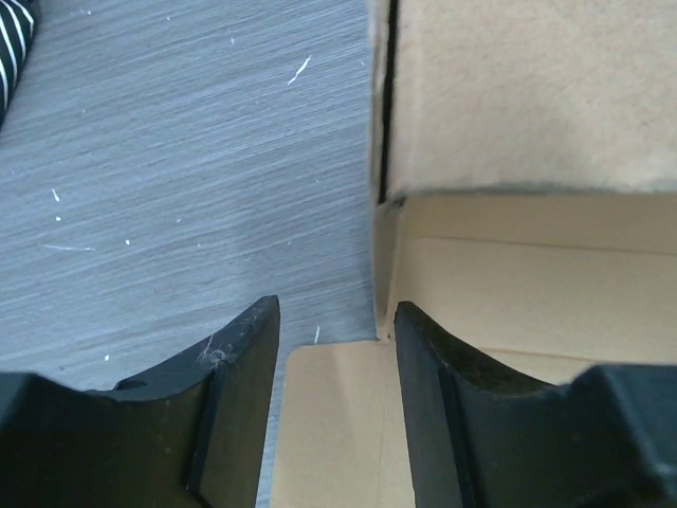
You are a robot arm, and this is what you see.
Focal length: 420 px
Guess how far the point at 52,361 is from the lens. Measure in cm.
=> Somewhere near 25.7 cm.
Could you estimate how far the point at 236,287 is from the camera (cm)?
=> The point at 236,287 sits about 25.1 cm away.
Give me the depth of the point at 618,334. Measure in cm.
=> About 21.8 cm.
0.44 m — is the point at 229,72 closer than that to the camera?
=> yes
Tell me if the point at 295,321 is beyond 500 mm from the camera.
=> no
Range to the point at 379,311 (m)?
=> 0.237 m from the camera.
